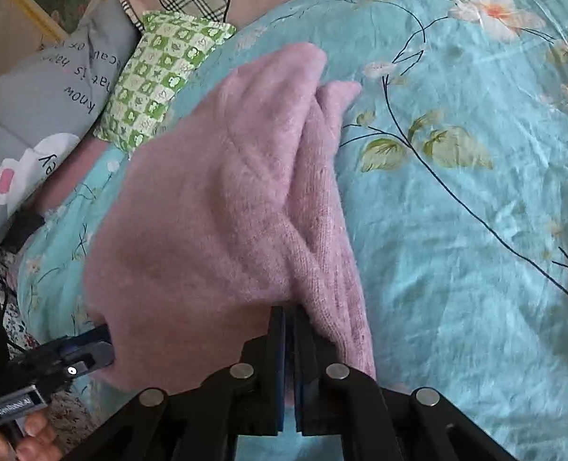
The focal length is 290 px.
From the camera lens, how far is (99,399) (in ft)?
0.58

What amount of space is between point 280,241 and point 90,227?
43.3cm

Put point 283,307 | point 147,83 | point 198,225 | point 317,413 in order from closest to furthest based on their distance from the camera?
point 317,413
point 283,307
point 198,225
point 147,83

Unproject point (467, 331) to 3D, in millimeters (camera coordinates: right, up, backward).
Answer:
(70, -38, -89)

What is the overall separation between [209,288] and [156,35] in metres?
0.63

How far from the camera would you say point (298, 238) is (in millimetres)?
112

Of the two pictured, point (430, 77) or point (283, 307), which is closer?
point (283, 307)

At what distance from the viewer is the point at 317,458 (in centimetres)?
8.6

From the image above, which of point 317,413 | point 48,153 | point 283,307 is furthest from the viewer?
point 48,153

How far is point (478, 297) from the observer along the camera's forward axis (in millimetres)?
94

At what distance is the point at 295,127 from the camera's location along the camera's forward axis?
0.491ft

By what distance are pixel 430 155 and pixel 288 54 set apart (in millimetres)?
130

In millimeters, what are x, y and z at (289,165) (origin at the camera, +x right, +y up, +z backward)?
(3, 32, -138)

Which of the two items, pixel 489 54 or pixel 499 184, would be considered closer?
pixel 499 184

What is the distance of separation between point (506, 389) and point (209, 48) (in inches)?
25.40

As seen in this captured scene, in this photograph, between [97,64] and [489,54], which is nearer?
[489,54]

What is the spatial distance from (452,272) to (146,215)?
0.564ft

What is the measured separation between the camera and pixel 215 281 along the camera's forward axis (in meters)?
0.12

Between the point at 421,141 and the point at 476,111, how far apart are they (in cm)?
4.7

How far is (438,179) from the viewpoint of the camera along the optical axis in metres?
0.13

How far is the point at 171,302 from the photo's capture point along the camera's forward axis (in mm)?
131

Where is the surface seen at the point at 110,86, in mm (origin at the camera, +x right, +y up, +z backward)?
(-385, 324, -501)

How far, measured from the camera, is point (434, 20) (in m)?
0.20
